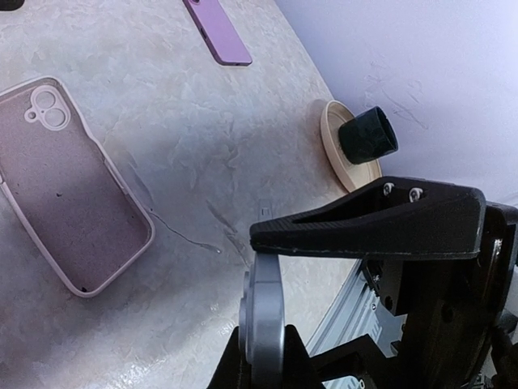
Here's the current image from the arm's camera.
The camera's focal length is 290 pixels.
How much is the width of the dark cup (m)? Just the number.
0.082
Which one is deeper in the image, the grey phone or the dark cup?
dark cup
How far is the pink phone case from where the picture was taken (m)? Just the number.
0.165
